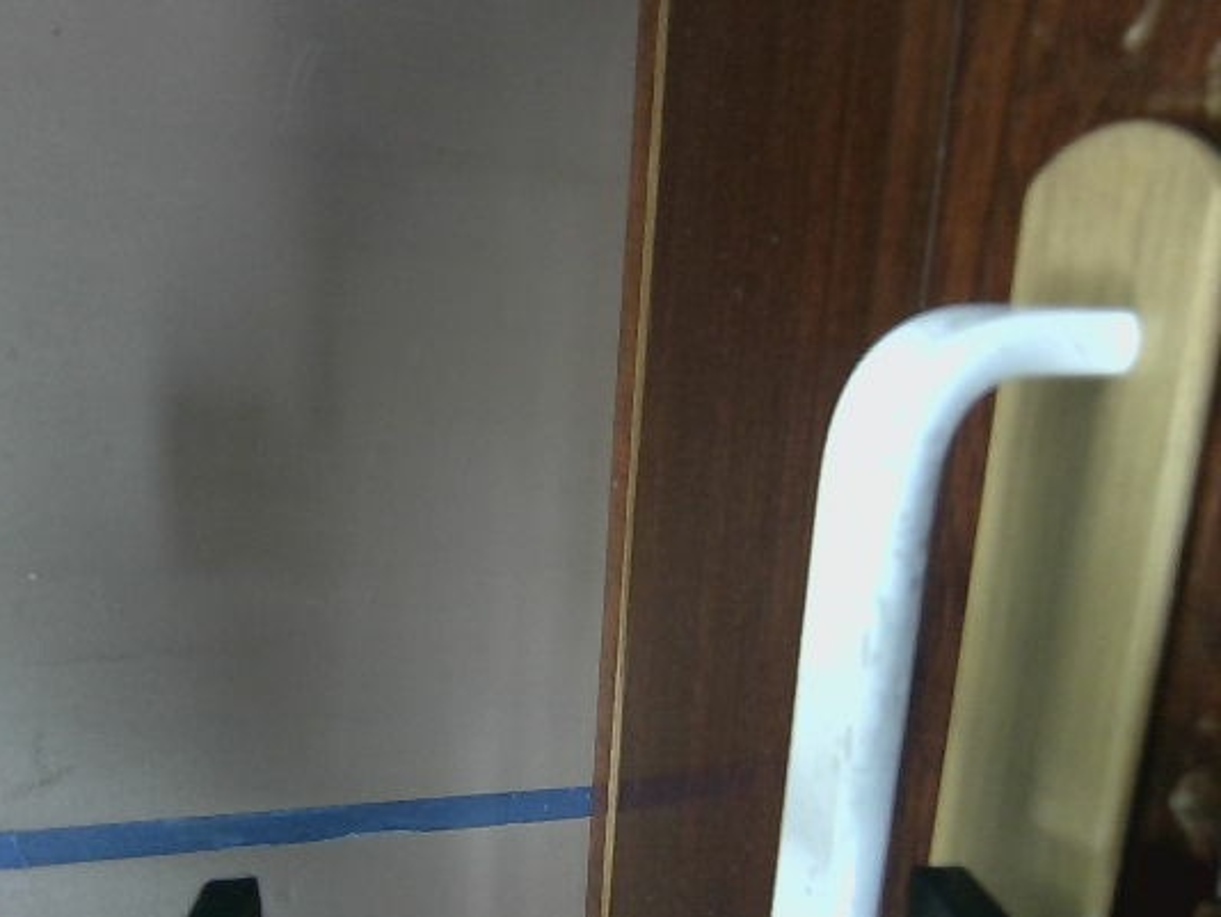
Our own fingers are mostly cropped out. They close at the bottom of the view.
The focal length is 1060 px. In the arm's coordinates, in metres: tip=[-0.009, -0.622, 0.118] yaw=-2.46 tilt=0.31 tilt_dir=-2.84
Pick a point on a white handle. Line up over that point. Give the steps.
White handle: at (913, 387)
Spot straight below the gripper: (410, 639)
Offset right in the image ~ 0.027 m
Offset up in the image ~ 0.079 m
Image right, in the arm's axes = (cos(yaw), sin(yaw)) = (cos(-2.46), sin(-2.46)) = (-0.777, -0.630)
Image up, in the arm's axes = (-sin(yaw), cos(yaw)) = (0.630, -0.777)
Move = offset right * image right + offset up * image up = 0.027 * (-0.777, -0.630) + 0.079 * (0.630, -0.777) = (0.029, -0.078) m
Target = tip + move = (-0.009, -0.622) + (0.029, -0.078) = (0.020, -0.700) m
Length of the move = sqrt(0.029**2 + (-0.078)**2) = 0.083 m
Lined up before the move (within 0.02 m)? 0.083 >= 0.02, so no
